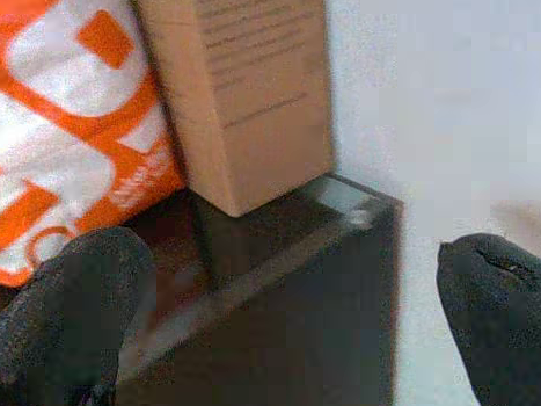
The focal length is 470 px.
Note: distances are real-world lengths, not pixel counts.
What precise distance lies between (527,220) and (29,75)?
51.4 centimetres

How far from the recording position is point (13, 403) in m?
0.056

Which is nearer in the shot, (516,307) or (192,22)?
(516,307)

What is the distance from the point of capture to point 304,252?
20.62 inches

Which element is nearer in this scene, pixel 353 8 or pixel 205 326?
pixel 205 326

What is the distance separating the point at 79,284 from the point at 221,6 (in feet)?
1.456

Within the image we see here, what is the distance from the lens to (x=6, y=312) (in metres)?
0.066

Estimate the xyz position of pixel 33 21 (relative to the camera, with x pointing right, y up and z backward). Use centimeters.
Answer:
(-22.4, 17.1, -44.2)

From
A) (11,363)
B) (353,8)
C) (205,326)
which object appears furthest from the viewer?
(353,8)

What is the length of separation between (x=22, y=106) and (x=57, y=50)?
0.065m

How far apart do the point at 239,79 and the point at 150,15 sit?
0.129 meters

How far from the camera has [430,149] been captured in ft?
1.763

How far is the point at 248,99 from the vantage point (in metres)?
0.523

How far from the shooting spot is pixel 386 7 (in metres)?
0.501

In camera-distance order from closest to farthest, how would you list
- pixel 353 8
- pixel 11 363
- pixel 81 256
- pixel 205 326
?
pixel 11 363
pixel 81 256
pixel 205 326
pixel 353 8

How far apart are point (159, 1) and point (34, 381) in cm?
50.6

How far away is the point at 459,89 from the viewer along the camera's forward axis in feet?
1.568

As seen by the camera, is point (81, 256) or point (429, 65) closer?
point (81, 256)

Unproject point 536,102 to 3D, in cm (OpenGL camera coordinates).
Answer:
(23.3, 8.7, -42.6)

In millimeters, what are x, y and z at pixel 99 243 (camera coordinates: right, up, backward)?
(-31, -7, -84)

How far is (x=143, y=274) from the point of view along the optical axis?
0.098 meters

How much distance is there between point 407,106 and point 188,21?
25.2 cm

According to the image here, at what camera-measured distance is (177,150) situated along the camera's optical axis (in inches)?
24.92
